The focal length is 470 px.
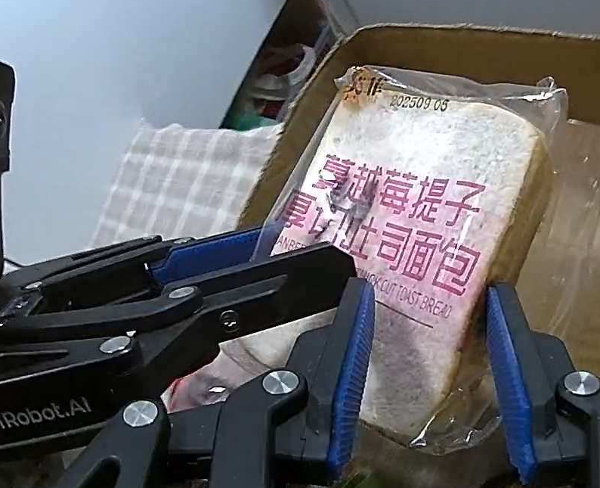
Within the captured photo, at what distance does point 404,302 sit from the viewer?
0.126m

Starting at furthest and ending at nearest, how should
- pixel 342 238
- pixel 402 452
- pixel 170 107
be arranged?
1. pixel 170 107
2. pixel 402 452
3. pixel 342 238

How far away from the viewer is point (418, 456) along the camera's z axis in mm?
225

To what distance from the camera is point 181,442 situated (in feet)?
0.249

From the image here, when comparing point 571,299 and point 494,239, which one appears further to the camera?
point 571,299

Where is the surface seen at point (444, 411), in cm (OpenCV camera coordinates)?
(3.7, 4.7, 11.8)

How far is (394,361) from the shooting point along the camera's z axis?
12.8cm

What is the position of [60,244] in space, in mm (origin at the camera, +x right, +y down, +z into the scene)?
(-285, 10, 496)

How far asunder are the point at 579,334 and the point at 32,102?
1.748 feet

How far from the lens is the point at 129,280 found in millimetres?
168

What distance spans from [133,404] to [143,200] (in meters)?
0.402

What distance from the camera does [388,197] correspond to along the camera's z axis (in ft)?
0.433

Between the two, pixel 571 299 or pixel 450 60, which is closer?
pixel 571 299

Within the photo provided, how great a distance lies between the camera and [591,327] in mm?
187

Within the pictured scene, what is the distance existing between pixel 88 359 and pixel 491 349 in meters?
0.087

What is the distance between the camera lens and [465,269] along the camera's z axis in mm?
114

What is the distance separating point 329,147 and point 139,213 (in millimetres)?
348

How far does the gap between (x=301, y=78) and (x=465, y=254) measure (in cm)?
72.2

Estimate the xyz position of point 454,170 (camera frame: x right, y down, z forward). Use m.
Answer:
(0.041, -0.020, 0.119)

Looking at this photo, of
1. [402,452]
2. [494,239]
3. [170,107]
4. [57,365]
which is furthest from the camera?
[170,107]

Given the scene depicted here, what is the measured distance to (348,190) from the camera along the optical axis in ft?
0.467

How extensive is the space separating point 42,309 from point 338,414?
0.386 feet
